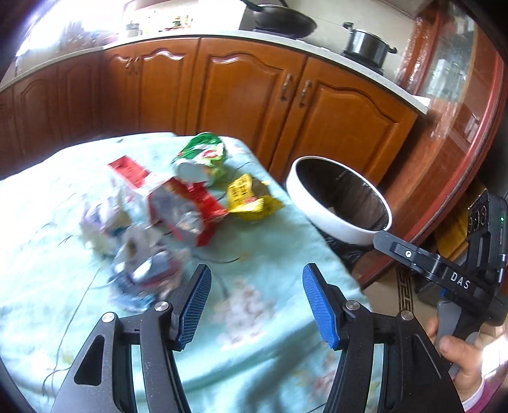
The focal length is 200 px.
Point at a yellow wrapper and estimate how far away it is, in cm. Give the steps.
Position in the image: (249, 198)
Endpoints: (232, 182), (263, 217)
Apparent span = sqrt((263 - 232)**2 + (217 - 182)**2) = 47 px
Actual span ~ 4.8 cm
Distance = focal length * actual span / apparent span = 200 * 4.8 / 47 = 20.4 cm
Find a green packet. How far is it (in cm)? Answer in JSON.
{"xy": [200, 162], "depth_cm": 25.0}
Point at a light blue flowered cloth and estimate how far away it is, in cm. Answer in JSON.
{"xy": [256, 355], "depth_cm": 13.1}
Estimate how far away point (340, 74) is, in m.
0.512
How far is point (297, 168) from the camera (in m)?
0.336
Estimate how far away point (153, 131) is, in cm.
87.1
